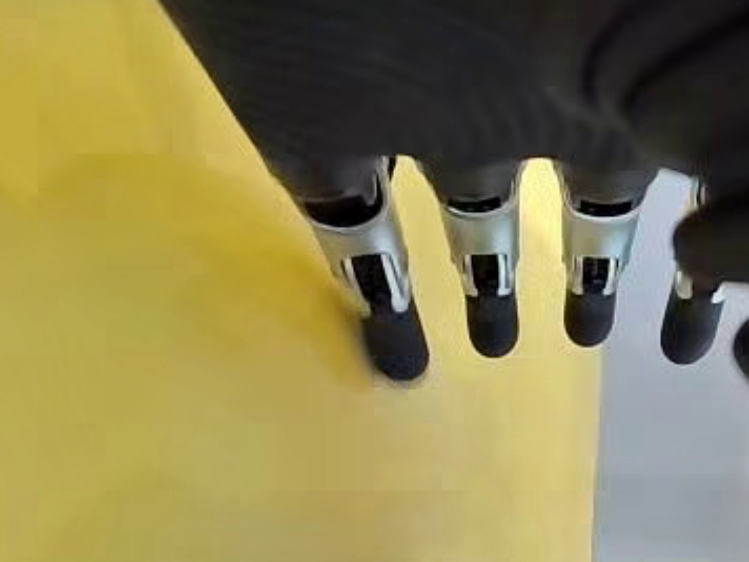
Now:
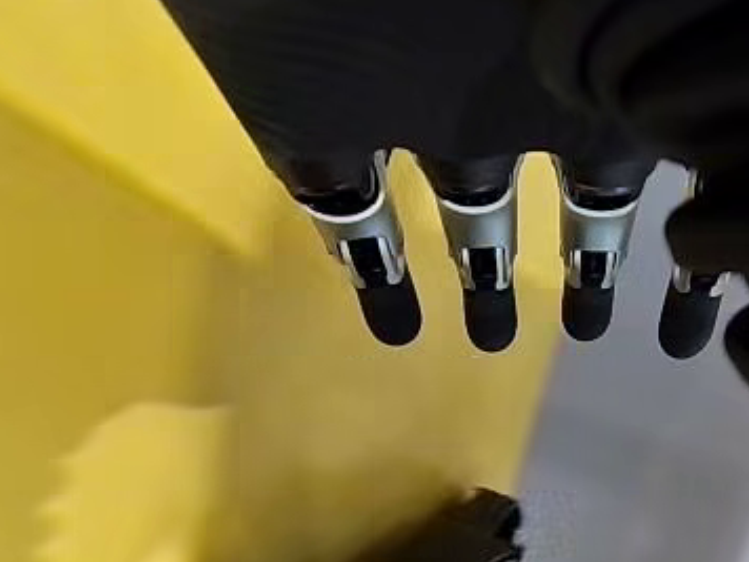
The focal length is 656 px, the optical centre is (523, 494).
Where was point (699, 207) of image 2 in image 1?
on the gripper
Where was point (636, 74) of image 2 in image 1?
on the gripper
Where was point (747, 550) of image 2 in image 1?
out of view
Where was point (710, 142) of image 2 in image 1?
on the gripper
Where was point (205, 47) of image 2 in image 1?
on the gripper
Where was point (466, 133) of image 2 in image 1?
on the gripper
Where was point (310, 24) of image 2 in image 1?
on the gripper
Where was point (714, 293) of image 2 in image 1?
on the gripper
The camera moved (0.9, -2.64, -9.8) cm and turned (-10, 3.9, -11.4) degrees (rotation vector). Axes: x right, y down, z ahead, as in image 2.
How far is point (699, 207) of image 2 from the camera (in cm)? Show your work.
Match in image 1: it moves with the camera, so can't triangulate
Estimated depth: about 6.1 cm
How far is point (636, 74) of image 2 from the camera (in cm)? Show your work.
Match in image 1: it moves with the camera, so can't triangulate
Estimated depth: about 5.4 cm
